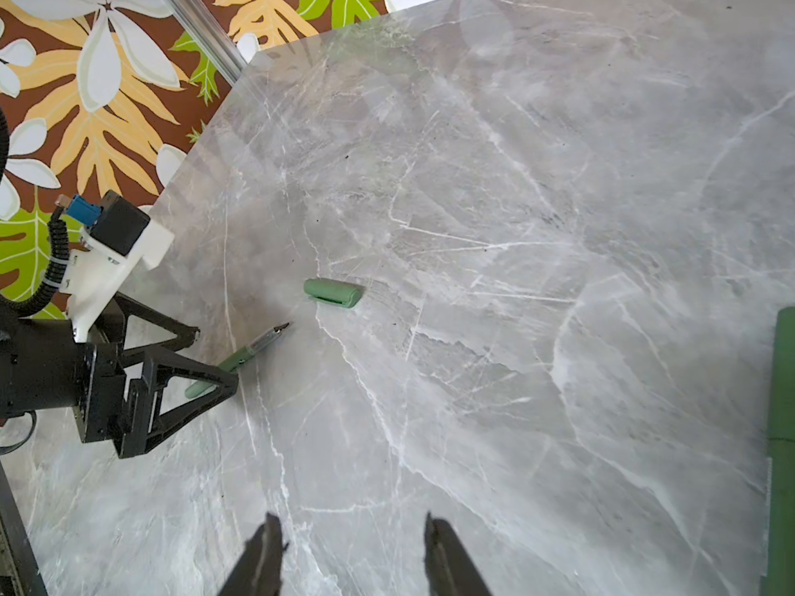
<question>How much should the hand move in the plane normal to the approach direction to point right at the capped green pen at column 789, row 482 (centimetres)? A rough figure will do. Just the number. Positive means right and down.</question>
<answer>(18, 5)</answer>
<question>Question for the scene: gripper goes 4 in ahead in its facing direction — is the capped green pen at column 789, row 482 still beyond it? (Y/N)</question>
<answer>N</answer>
